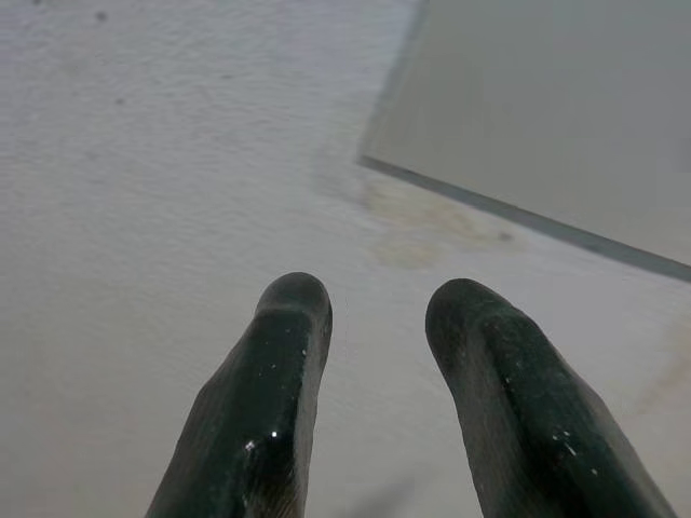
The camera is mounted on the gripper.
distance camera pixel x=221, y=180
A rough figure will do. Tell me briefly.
Approximately 0.22 m.
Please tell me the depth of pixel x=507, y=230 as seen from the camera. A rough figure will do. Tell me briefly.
Around 0.24 m.
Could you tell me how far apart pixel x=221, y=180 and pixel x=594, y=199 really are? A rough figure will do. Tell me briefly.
Straight line: 0.19 m.
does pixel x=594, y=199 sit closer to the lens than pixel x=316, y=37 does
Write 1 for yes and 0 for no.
0
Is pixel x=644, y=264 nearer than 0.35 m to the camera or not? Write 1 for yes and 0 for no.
1
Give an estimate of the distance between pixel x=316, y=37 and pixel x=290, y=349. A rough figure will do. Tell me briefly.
Around 0.16 m, point to point.
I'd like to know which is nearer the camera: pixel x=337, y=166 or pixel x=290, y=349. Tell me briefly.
Pixel x=290, y=349.
